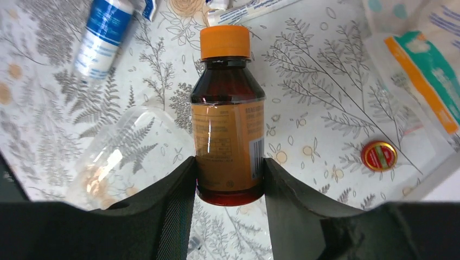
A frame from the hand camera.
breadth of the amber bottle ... 4.0 cm
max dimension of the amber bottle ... 9.6 cm
